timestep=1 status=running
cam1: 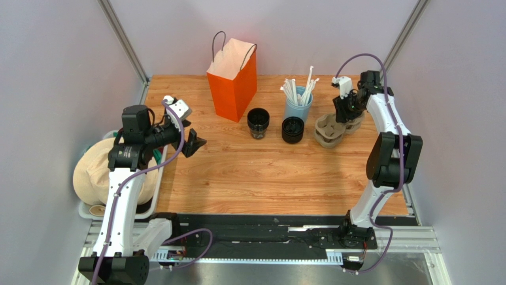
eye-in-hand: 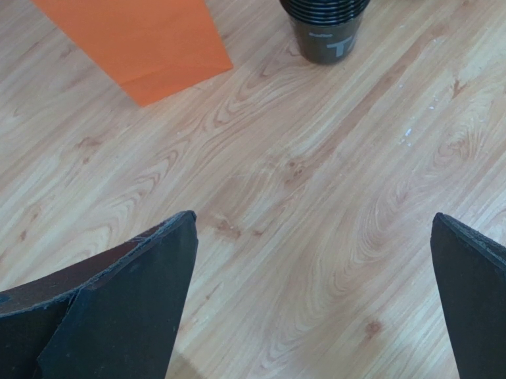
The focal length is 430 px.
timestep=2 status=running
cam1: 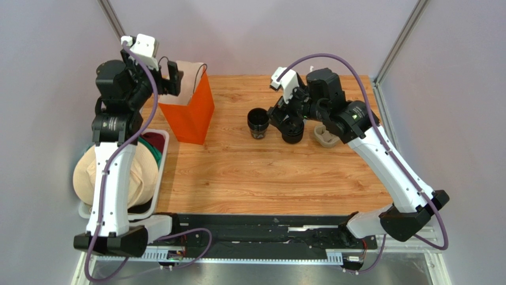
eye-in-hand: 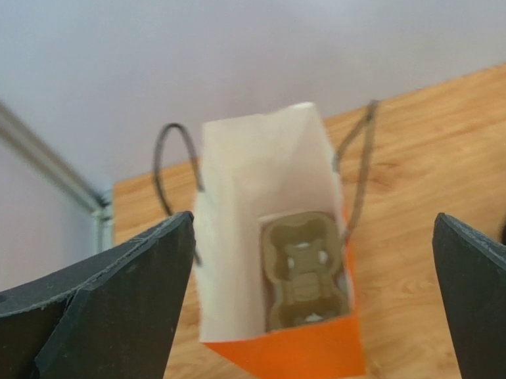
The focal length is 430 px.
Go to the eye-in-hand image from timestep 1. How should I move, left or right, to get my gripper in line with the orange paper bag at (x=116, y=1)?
left
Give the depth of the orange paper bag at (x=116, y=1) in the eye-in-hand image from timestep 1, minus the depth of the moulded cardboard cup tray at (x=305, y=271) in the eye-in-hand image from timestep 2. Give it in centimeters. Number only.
-22.3
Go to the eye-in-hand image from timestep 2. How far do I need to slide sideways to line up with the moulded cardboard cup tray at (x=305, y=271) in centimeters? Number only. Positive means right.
-1.3
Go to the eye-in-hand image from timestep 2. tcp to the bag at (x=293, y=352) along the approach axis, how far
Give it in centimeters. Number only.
3.1
